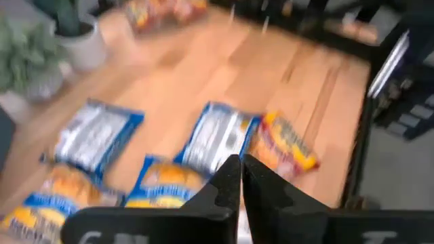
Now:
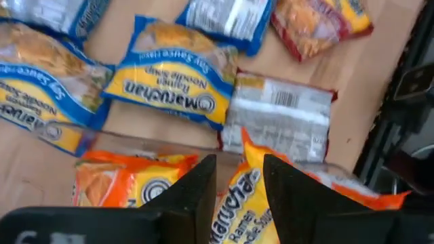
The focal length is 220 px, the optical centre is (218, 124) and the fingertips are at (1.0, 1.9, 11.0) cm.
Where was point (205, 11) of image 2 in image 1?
[197, 154]
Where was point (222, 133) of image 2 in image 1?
out of view
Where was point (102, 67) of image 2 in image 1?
[114, 195]
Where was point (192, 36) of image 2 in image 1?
[186, 175]
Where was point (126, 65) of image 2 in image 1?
[135, 197]
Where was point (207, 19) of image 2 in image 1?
[197, 160]
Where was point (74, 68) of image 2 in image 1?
[94, 197]
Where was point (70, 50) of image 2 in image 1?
[93, 183]
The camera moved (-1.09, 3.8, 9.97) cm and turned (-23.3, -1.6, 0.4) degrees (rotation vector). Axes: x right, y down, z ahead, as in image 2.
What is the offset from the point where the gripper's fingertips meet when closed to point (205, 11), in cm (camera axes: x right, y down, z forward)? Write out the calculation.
In image 1: (197, 154)
Lens distortion: small
Without the rotation = (197, 154) rotated by (23.3, 1.6, -0.4) degrees = (203, 63)
Disparity in y = 63 - 11 = 52 px
Pixels from centre = 63 - 124 = -61 px
Depth = (focal length * move down - pixels from centre * move ahead) / disparity = (220 * 3.8 - (-61) * 9.97) / 52 = (836 - (-608.17)) / 52 = 1444.17 / 52 = 27.8 cm
Right of the camera ~ -1.7 cm
Down from the camera ~ -14.5 cm
From the fingertips = (right, down, depth) - fingertips = (-1.7, -14.5, 27.8) - (1.0, 1.9, 11.0) = (-2.7, -16.4, 16.8) cm
Between the fingers? no
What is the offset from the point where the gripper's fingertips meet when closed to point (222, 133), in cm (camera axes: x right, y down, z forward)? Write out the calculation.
In image 1: out of view, so can't triangulate
Depth by eye ~ 25.3 cm
Right of the camera = (x - centre x) * depth / focal length = (222 - 218) * 25.3 / 220 = 0.5 cm
Down from the camera = (y - centre y) * depth / focal length = (133 - 124) * 25.3 / 220 = 1.0 cm
From the fingertips = (right, down, depth) - fingertips = (0.5, 1.0, 25.3) - (1.0, 1.9, 11.0) = (-0.5, -0.9, 14.3) cm
Between the fingers? no
